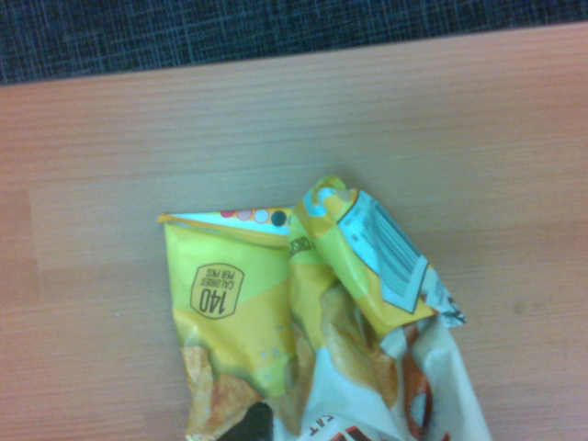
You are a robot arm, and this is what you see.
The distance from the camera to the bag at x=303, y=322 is 0.156 m.
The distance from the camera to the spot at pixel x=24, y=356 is 0.199 m.
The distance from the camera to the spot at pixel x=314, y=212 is 0.155 m.
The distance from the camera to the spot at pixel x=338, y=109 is 0.189 m.
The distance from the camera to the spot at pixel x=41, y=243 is 0.196 m.
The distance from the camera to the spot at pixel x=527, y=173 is 0.187 m.
